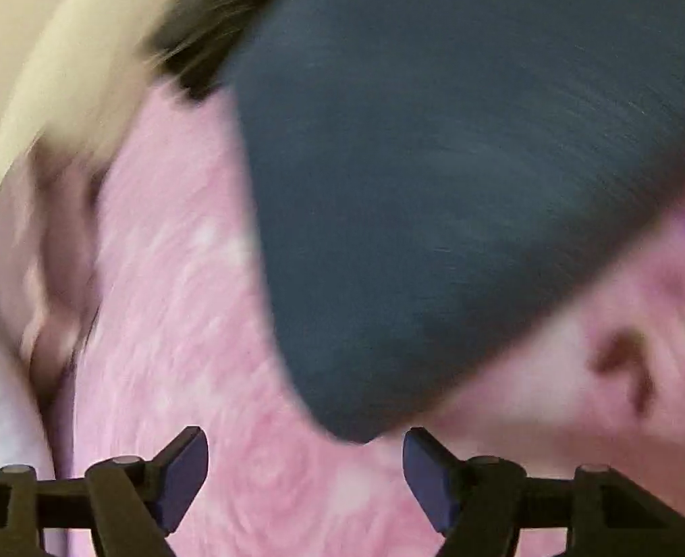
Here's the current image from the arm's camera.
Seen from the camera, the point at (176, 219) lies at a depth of 545 mm.
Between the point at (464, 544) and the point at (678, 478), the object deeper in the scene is the point at (678, 478).
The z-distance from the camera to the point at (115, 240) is 735 mm.
